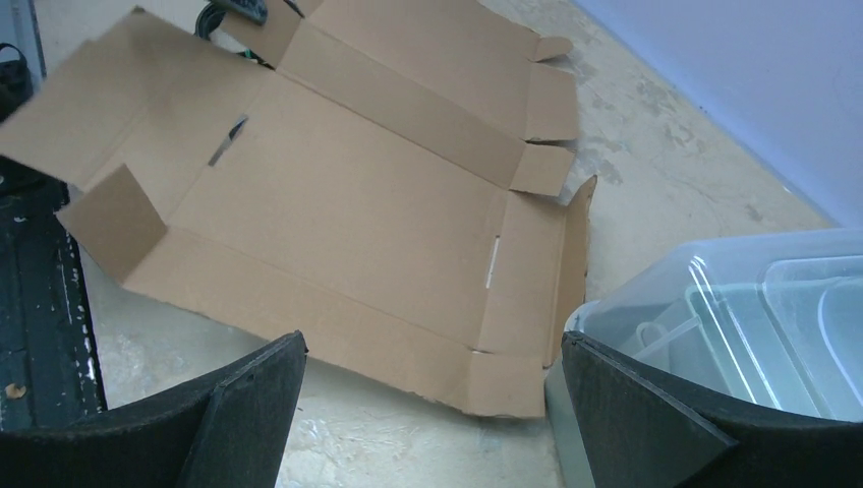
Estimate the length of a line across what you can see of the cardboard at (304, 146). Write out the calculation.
Real span ≈ 44.9 cm
Endpoints: (67, 60), (585, 249)
Apparent span = √((585 − 67)² + (249 − 60)²) = 551 px
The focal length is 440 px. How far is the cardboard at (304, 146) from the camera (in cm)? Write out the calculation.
Depth = focal length × real span / apparent span = 440 × 44.9 / 551 = 35.9 cm
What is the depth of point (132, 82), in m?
0.354
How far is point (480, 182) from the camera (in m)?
0.459
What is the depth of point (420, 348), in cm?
35.4
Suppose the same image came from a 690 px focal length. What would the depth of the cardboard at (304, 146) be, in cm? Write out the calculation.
Depth = focal length × real span / apparent span = 690 × 44.9 / 551 = 56.2 cm
